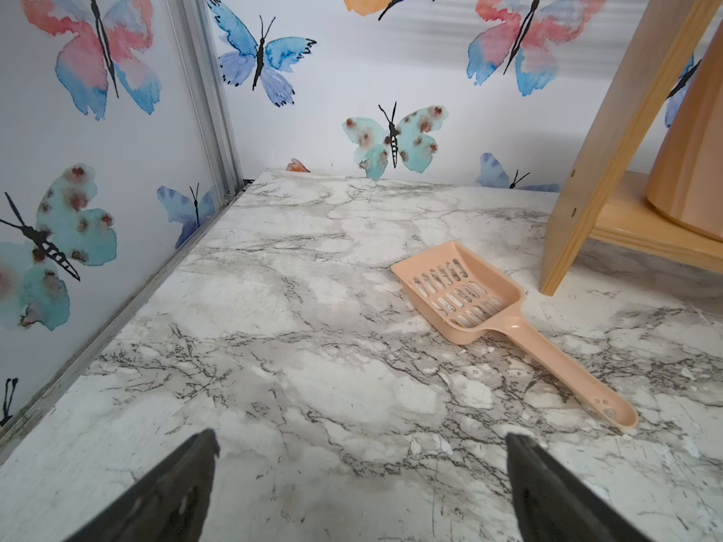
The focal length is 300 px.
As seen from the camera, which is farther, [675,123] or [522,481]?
[675,123]

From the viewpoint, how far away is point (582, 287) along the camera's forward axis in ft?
1.02

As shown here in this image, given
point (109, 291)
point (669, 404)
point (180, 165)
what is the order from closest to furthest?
1. point (669, 404)
2. point (109, 291)
3. point (180, 165)

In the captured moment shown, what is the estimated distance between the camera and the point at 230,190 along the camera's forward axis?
1.627 feet

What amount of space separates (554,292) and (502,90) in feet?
0.91

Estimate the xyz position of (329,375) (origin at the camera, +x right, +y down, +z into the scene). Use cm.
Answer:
(-2.4, 7.4, 22.9)

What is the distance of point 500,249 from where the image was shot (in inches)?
13.93

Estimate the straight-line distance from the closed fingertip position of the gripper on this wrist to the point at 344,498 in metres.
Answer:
0.10

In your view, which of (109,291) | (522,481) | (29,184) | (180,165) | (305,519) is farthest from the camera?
(180,165)

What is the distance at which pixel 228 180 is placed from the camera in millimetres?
490

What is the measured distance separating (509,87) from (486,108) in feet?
0.11

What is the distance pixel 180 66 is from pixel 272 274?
294mm

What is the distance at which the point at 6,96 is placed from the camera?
230mm

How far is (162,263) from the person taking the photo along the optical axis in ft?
1.28

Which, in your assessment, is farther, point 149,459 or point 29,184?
point 29,184

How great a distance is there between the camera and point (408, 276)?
295 millimetres

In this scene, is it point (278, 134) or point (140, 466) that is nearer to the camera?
point (140, 466)

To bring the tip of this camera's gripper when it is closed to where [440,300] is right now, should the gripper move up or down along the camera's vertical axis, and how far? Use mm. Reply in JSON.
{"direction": "up", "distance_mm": 26}

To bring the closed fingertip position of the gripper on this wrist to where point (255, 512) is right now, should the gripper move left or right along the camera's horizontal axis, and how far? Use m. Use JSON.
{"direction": "left", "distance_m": 0.057}

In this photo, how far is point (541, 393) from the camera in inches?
8.82

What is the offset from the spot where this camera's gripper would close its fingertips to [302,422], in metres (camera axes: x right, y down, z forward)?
(-0.039, 0.044, 0.108)

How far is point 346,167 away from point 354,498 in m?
0.43

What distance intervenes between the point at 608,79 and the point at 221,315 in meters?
0.53

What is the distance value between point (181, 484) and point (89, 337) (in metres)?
0.32

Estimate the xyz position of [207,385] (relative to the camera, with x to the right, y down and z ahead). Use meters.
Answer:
(-0.113, 0.079, 0.219)

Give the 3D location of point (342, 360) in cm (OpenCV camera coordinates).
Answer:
(-1.5, 6.6, 23.9)

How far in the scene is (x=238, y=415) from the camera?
20.5cm
